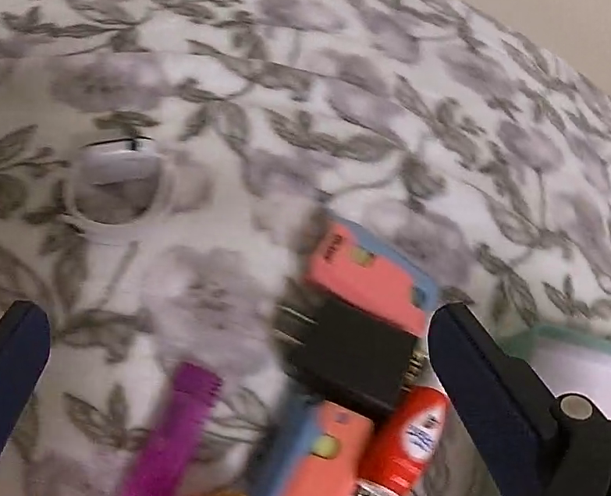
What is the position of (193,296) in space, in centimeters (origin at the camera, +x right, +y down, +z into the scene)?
(-5.4, 2.5, 23.2)

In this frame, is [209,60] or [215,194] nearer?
[215,194]

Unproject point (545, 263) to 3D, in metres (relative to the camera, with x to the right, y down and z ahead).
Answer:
(0.169, 0.016, 0.310)

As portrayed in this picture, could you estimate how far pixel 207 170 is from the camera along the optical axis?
0.26 m

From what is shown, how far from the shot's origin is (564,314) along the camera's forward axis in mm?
299

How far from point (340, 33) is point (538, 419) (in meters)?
0.33

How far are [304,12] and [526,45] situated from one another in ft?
0.80

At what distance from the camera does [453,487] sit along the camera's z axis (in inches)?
9.11

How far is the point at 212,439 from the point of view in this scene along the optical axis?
20.8cm

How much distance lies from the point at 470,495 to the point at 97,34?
0.37m

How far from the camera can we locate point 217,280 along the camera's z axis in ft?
0.78

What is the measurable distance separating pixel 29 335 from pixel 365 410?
0.521ft

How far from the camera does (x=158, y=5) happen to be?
0.996 ft

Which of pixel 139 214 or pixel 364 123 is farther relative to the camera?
pixel 364 123

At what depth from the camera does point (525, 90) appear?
387 millimetres

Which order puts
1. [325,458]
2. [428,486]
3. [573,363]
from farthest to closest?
[573,363] > [428,486] > [325,458]

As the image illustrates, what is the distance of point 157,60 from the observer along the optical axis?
10.72 inches

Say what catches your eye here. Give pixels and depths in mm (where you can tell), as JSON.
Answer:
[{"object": "purple comb", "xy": [164, 448], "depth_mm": 189}, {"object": "white ring", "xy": [121, 195]}, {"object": "red tube", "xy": [410, 441], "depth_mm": 199}, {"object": "black cube", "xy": [351, 359], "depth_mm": 215}]
